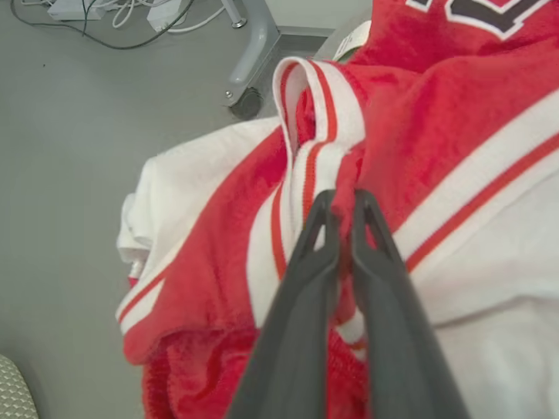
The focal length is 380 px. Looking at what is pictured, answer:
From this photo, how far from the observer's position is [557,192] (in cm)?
8.1

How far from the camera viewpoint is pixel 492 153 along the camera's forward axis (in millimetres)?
92

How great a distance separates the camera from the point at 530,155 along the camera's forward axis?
3.40 inches

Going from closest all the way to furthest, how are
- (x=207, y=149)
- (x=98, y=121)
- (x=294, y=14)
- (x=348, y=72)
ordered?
(x=348, y=72)
(x=207, y=149)
(x=294, y=14)
(x=98, y=121)

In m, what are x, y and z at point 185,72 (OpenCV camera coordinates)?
(-0.224, -0.332, 0.943)

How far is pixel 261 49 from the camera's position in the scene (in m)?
0.762

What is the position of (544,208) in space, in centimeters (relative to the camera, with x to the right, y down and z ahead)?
(6.5, 0.0, 8.3)

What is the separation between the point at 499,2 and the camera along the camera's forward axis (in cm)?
11.2

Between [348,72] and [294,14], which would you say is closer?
[348,72]

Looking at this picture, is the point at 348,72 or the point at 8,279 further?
the point at 8,279

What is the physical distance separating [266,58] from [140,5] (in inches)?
25.34

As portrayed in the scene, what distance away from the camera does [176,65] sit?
97.0 centimetres

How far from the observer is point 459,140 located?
0.098 meters

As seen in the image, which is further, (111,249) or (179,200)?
(111,249)

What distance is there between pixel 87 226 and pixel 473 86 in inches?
33.34

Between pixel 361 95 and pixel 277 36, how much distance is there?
2.429ft

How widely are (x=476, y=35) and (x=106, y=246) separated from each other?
2.549 ft

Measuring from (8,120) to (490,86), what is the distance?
4.397 feet

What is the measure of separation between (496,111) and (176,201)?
0.121 meters

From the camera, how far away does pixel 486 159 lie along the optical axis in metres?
0.093

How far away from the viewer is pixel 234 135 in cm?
17.2

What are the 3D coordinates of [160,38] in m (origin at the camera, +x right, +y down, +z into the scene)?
(-0.316, -0.460, 1.049)

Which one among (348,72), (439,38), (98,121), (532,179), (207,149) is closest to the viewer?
(532,179)
